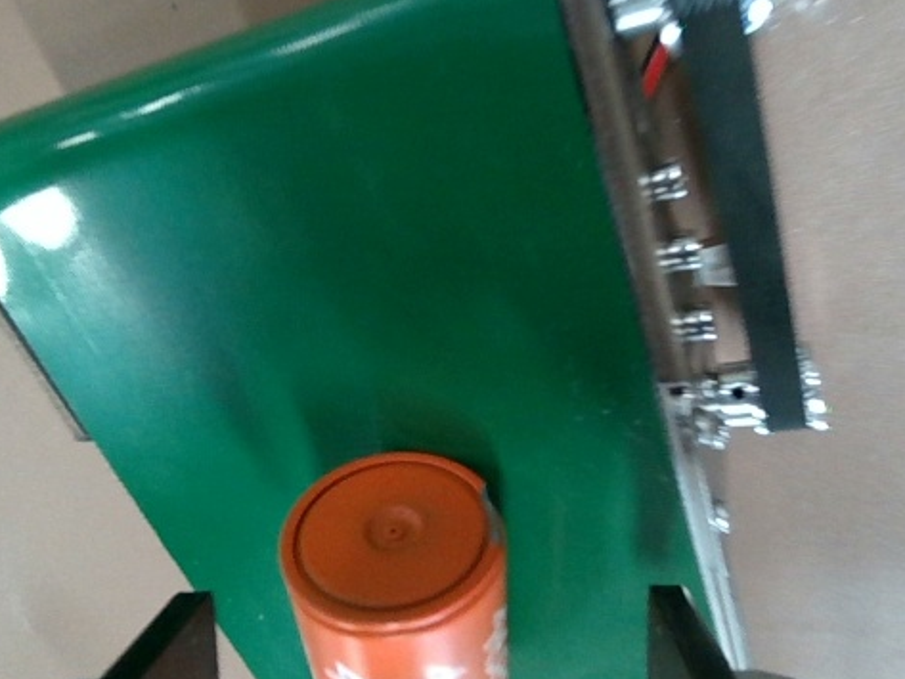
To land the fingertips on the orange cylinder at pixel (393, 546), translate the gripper 0.007m left, 0.021m up and 0.019m back.
